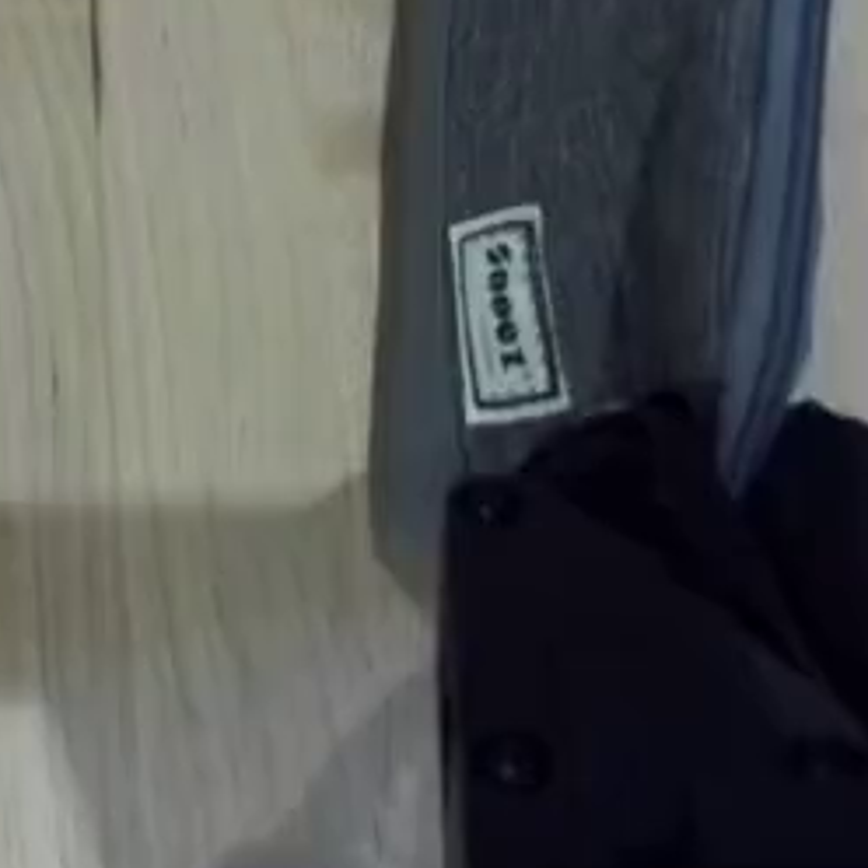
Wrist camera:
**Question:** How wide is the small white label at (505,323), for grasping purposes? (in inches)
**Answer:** 0.6 inches

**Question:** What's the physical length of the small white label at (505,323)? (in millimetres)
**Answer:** 38 millimetres

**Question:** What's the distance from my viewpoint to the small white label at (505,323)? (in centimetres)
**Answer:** 23.2 centimetres

